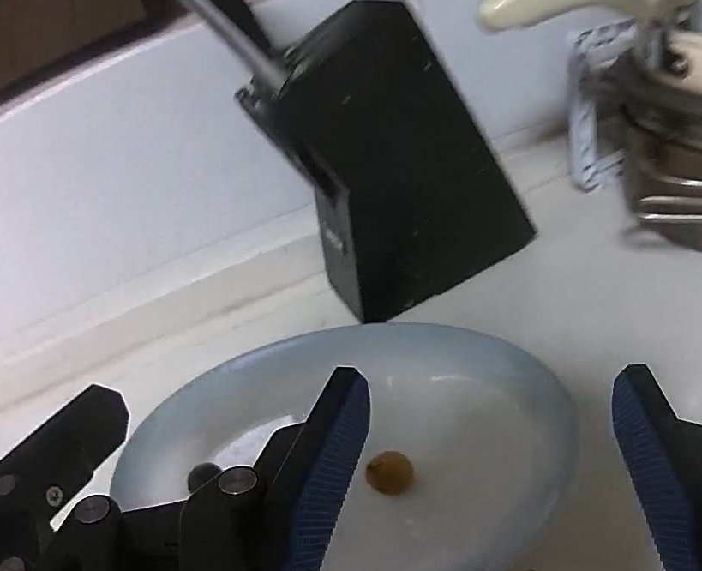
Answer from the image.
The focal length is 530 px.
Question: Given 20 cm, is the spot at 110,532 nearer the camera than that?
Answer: yes

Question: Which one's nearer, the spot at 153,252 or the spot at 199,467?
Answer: the spot at 199,467

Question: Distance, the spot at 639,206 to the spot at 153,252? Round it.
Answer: 40 cm

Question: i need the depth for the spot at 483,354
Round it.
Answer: 34 cm

